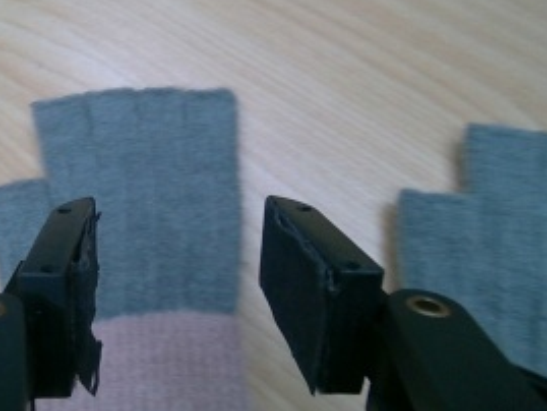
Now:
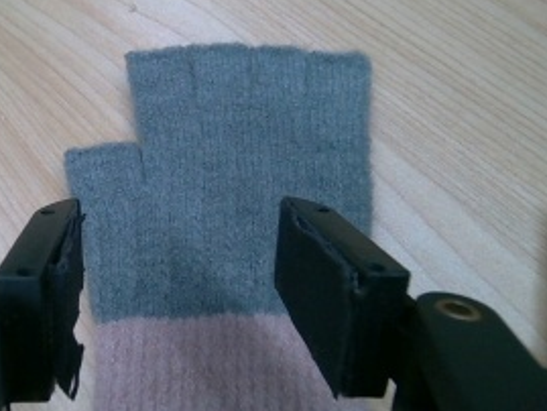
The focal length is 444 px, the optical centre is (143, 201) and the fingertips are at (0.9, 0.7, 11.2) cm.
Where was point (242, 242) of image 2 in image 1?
[132, 254]
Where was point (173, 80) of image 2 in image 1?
[72, 122]
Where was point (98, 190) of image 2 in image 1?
[10, 221]
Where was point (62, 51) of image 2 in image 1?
out of view
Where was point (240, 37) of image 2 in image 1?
[131, 82]
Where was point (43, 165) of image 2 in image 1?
out of view
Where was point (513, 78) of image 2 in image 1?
[350, 101]
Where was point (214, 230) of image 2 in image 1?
[110, 246]
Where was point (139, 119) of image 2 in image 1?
[45, 157]
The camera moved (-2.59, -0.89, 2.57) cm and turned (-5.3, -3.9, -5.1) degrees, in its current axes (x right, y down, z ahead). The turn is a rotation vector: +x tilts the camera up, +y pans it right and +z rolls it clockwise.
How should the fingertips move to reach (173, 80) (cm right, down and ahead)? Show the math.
Match in image 1: (72, 122)
Lens distortion: small
With the camera's turn undone = (72, 122) rotated by (5.3, 3.9, 5.1) degrees = (111, 75)
Parallax in x = 111 - 173 = -62 px
Pixels from centre = 111 - 143 = -32 px
Depth = (focal length · move right - pixels from centre · move ahead) / parallax = (444 · (-2.59) - (-32) · 2.57) / (-62) = (-1149.96 - (-82.24)) / (-62) = -1067.72 / (-62) = 17.2 cm
Right of the camera = (x - centre x) · depth / focal length = (173 - 143) · 17.2 / 444 = 1.2 cm
Down from the camera = (y - centre y) · depth / focal length = (80 - 201) · 17.2 / 444 = -4.7 cm
Offset = (right, down, depth) - fingertips = (1.2, -4.7, 17.2) - (0.9, 0.7, 11.2) = (0.3, -5.4, 6.0) cm
Would closing now pinch that exact spot? no
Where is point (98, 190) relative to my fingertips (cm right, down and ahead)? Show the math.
Match in image 1: (10, 221)
Lens distortion: small
With the camera's turn undone = (10, 221) rotated by (5.3, 3.9, 5.1) degrees = (43, 170)
Parallax in x = 43 - 98 = -55 px
Pixels from centre = 43 - 143 = -100 px
Depth = (focal length · move right - pixels from centre · move ahead) / parallax = (444 · (-2.59) - (-100) · 2.57) / (-55) = (-1149.96 - (-257)) / (-55) = -892.96 / (-55) = 16.2 cm
Right of the camera = (x - centre x) · depth / focal length = (98 - 143) · 16.2 / 444 = -1.6 cm
Down from the camera = (y - centre y) · depth / focal length = (190 - 201) · 16.2 / 444 = -0.4 cm
Offset = (right, down, depth) - fingertips = (-1.6, -0.4, 16.2) - (0.9, 0.7, 11.2) = (-2.5, -1.1, 5.0) cm
Would closing now pinch that exact spot? no
